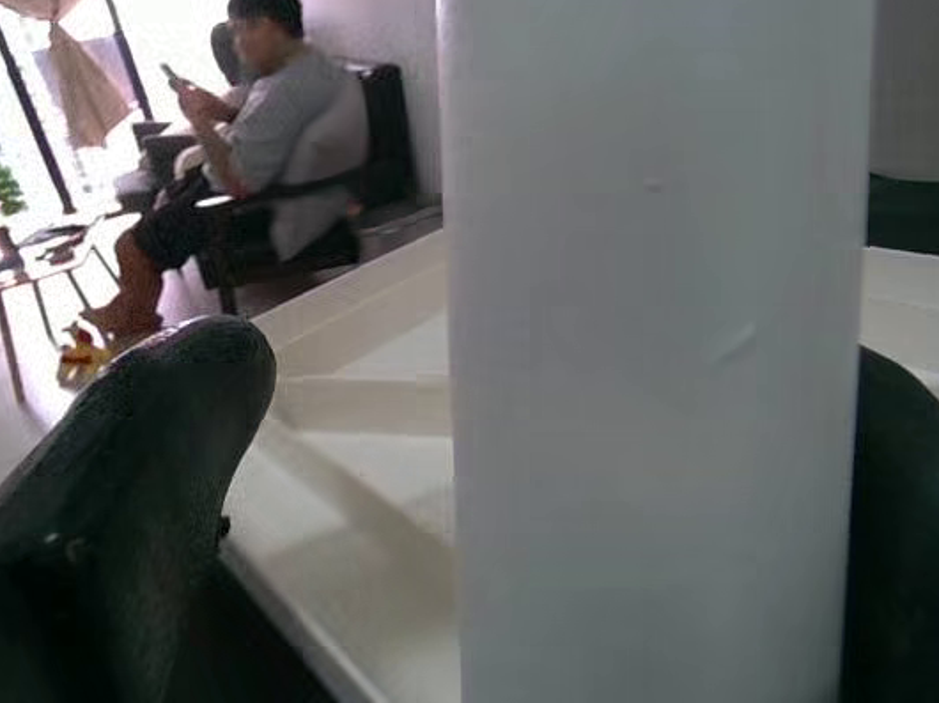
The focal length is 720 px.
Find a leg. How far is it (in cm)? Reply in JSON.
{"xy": [665, 296], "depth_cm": 5.6}
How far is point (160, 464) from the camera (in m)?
0.067
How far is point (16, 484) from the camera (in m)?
0.066
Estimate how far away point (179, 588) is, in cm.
6.9
